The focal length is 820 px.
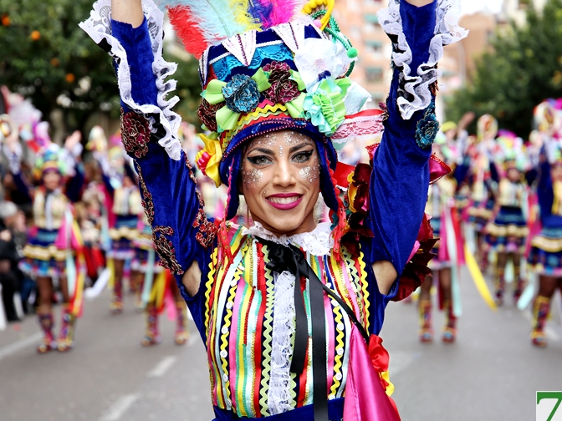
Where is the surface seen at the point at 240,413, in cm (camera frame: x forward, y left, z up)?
(246, 12, -61)

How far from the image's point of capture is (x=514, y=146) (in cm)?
1335

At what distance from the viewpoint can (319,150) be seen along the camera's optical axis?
8.36ft

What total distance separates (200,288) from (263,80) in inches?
26.7

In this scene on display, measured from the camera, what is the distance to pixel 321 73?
247 centimetres

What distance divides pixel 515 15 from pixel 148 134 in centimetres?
5689

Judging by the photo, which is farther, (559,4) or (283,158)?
(559,4)

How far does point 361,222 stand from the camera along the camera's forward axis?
257 cm

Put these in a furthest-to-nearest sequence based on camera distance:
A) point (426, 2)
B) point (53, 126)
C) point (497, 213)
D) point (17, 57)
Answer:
point (53, 126)
point (17, 57)
point (497, 213)
point (426, 2)

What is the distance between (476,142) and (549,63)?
34.8ft

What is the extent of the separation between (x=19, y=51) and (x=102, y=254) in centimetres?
409

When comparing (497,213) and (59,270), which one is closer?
(59,270)

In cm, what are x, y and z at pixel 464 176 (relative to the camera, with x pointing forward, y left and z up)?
(1089, -245, 45)

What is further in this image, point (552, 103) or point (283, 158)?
point (552, 103)

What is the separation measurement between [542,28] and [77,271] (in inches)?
742

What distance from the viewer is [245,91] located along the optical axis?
2431 millimetres

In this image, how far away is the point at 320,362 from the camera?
95.4 inches

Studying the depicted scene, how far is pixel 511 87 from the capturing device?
86.0 feet

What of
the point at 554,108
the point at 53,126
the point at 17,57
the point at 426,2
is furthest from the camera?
the point at 53,126

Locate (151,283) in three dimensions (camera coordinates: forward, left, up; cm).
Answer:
(969, 152, -86)

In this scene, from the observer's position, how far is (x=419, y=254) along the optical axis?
8.79 ft

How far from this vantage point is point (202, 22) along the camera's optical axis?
2.60m

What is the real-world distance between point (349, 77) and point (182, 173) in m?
0.64
